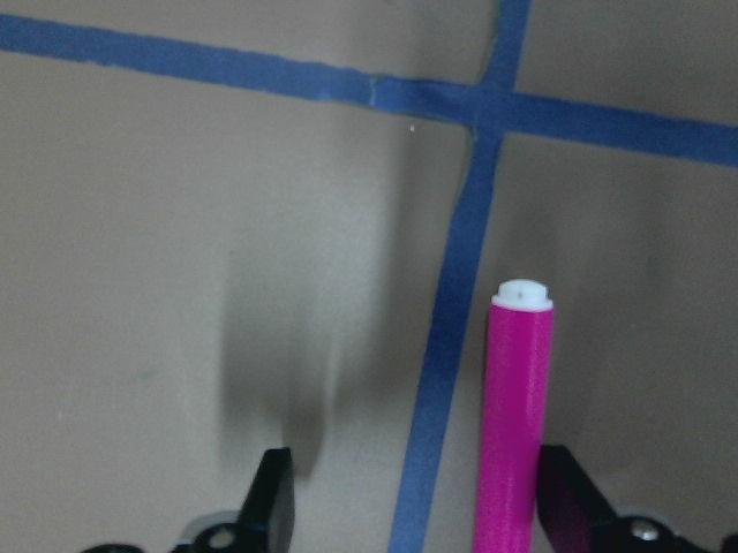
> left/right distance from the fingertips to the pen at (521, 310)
right 2.6 cm
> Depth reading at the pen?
about 13.6 cm
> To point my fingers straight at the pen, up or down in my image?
up
